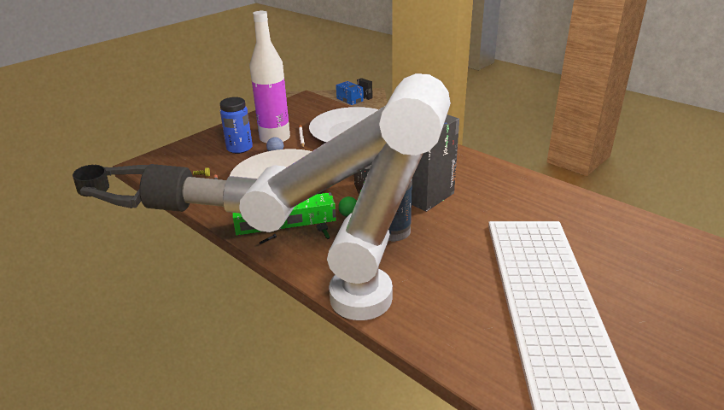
<question>Could you estimate how far the surface at column 544, row 396 is from the camera, in millimeters?</question>
<answer>733</answer>
<question>Which is closer to the camera if you compare the jar near column 236, row 125 and the keyboard near column 557, row 321?</question>
<answer>keyboard</answer>
<question>please estimate depth for the cap near column 89, row 175
(in millimeters)</question>
<answer>947</answer>
<question>Give me the depth of the surface at column 551, row 295. (in millimeters)</question>
<answer>890</answer>
